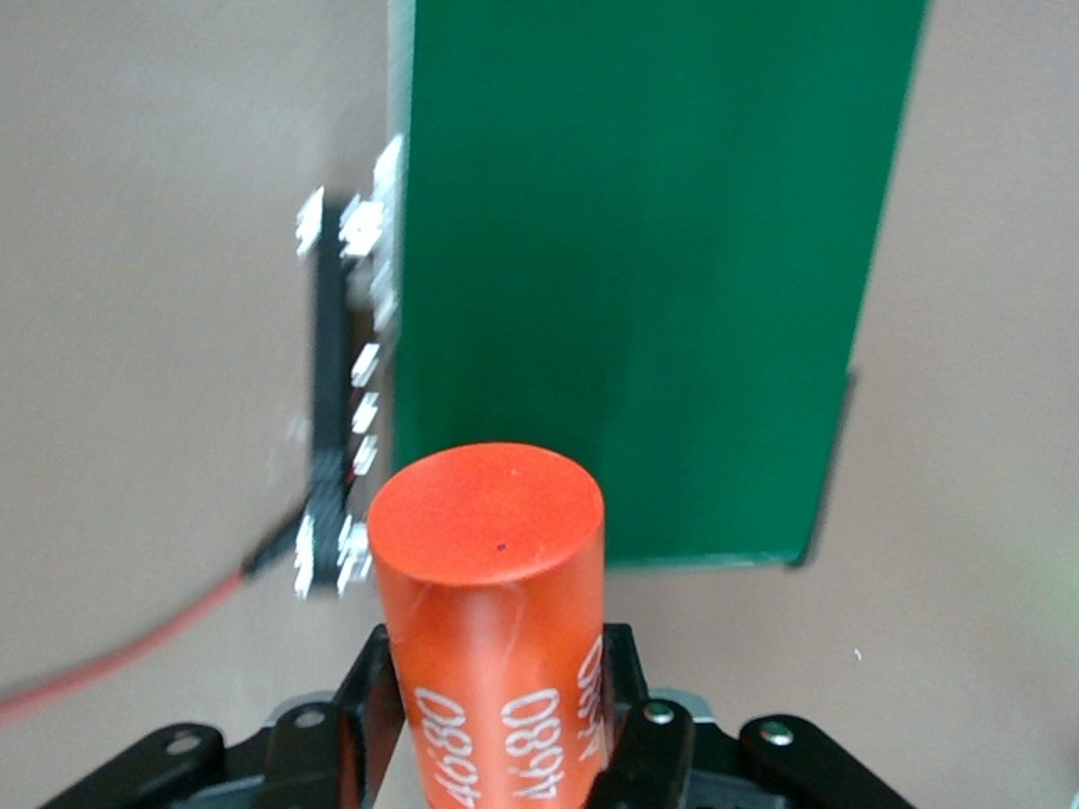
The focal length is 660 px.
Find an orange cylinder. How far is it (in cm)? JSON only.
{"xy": [484, 531], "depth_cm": 12.2}
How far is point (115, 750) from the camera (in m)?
0.280
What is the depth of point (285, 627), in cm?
28.0
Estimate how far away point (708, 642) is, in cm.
33.2
